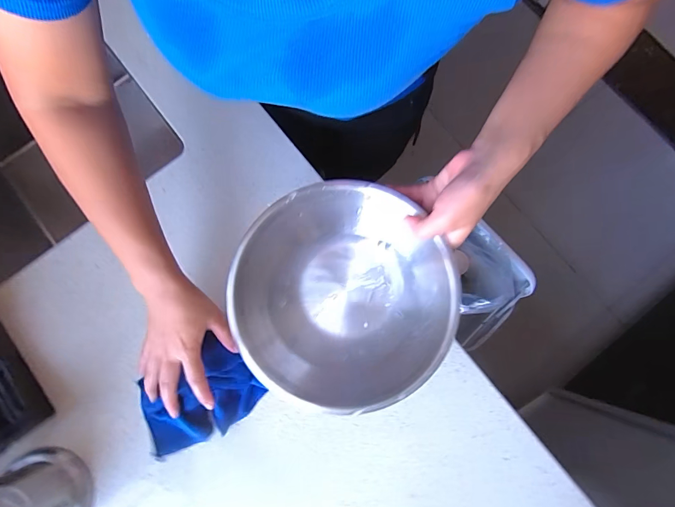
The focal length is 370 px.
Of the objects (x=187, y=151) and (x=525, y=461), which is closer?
(x=525, y=461)

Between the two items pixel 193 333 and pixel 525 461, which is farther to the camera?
pixel 525 461

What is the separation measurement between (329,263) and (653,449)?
0.917 meters

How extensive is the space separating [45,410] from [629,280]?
5.197ft

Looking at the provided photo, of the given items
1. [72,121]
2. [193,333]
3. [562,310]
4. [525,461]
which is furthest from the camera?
[562,310]

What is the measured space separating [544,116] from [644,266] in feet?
4.281

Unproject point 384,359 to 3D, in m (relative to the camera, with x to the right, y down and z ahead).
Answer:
(0.052, 0.116, 0.407)

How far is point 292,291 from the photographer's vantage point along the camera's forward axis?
0.420 meters

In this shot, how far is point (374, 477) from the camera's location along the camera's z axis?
18.15 inches

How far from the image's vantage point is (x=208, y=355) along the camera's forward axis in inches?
17.36

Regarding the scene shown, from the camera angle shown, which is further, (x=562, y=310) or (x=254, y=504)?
(x=562, y=310)

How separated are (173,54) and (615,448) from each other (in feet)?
3.879

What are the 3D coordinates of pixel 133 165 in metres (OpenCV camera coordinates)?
(-0.205, -0.089, 0.374)

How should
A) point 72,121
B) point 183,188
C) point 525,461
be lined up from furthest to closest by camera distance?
point 183,188, point 525,461, point 72,121

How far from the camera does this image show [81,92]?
1.037ft

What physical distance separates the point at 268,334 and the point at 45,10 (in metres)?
0.315

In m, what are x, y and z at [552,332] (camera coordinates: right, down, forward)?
(0.723, 0.265, 1.249)

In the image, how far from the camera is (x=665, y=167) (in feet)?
4.558

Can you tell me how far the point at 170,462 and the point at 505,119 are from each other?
0.541 metres

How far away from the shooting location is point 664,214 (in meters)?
1.317

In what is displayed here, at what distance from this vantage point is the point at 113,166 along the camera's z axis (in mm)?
352

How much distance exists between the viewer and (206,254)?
1.688 feet

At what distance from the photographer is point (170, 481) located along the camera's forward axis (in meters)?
0.471
